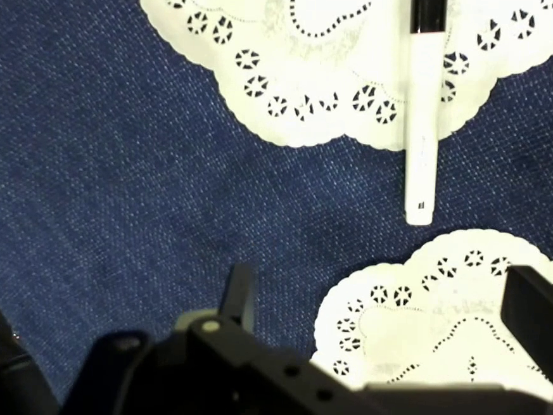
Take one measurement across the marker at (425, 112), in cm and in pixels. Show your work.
True size ≈ 1.7 cm
Opposite edges: (405, 111), (437, 113)
Apparent size = √((437 − 405)² + (113 − 111)²) = 32 px
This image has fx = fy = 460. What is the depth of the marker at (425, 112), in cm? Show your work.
Depth = focal length × true size ÷ apparent size = 460 × 1.7 ÷ 32 = 24.4 cm
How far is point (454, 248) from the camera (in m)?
0.283
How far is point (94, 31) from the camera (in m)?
0.270
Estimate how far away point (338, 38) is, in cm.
24.9
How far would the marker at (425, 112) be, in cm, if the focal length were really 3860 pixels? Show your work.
Depth = focal length × true size ÷ apparent size = 3860 × 1.7 ÷ 32 = 205.1 cm
